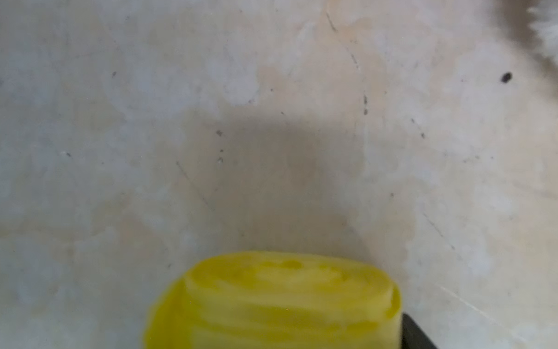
Q1. The spot at column 382, row 275 from the spot at column 382, row 135, distance in millimeters? No need to be exact. Format: JSON
A1. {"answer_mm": 42}

Q2. Depth to the spot at column 97, row 329, please. Use millimeters. No need to be exact. Format: JSON
A2. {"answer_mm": 110}

Q3. Give the 3D distance separating the spot at column 255, row 87 and the spot at column 181, row 272. Use millimeters. No need to be exact. Format: JSON
A3. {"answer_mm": 63}

Q4. If you measured straight from the spot at column 184, row 220 to the spot at column 76, row 153 with a ruler, what would you get in millimeters? No need to be exact. Format: JSON
A4. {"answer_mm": 45}

Q5. Check whether the distance from the camera to the spot at column 181, row 272 exceeds 60 mm. Format: JSON
A5. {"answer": true}

Q6. What's the camera's distance to the spot at column 255, row 87 in millimeters? No need to be exact. Format: JSON
A6. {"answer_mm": 106}

